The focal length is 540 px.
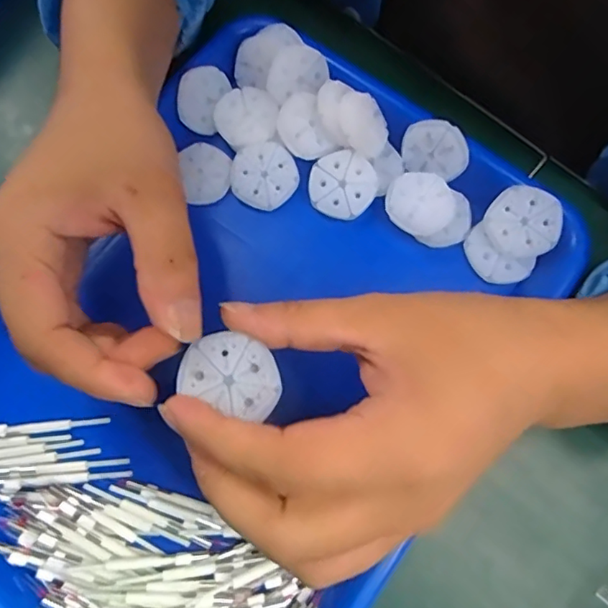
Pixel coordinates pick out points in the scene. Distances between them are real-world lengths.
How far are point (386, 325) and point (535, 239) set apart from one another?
0.136 m

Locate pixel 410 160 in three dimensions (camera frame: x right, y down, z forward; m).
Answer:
(0.062, -0.085, 0.319)

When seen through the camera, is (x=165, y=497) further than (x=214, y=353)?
Yes

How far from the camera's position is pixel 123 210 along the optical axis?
20.0 centimetres

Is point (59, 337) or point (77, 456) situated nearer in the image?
point (59, 337)

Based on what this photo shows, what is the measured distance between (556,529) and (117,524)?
22.8cm

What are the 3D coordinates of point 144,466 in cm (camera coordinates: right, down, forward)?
(-8.1, 8.2, 27.3)

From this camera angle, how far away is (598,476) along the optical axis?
1.016ft

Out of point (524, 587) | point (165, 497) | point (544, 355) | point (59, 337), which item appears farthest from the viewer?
point (524, 587)

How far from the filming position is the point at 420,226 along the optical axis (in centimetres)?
30.3

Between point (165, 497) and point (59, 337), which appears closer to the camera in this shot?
point (59, 337)

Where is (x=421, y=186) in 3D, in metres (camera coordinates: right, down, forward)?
(0.066, -0.067, 0.306)

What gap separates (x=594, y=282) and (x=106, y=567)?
0.275 meters

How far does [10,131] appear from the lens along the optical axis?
32.5 centimetres

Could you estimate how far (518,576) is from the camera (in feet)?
0.974

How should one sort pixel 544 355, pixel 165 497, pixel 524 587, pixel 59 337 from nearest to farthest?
pixel 59 337, pixel 544 355, pixel 165 497, pixel 524 587

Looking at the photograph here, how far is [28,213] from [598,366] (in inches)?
9.04

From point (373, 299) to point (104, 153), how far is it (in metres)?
0.121

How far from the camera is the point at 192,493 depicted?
268 mm

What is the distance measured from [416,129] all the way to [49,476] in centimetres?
26.7

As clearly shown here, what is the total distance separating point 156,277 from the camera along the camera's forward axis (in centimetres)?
18.9

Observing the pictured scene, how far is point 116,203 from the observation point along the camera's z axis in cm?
20.0

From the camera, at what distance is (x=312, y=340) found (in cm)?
20.8
